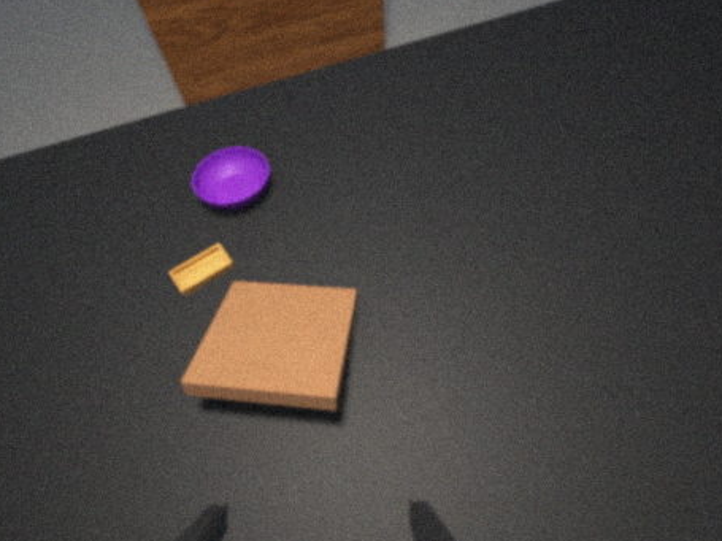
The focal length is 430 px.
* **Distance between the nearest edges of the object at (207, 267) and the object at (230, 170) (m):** 0.049
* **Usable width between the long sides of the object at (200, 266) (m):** 0.031
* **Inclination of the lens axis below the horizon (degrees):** 57
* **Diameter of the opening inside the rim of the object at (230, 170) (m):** 0.099
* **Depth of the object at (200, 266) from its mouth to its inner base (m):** 0.008
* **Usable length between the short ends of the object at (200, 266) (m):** 0.064
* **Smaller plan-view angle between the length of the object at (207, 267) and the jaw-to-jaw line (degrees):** 35
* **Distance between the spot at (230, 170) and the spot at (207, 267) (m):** 0.163
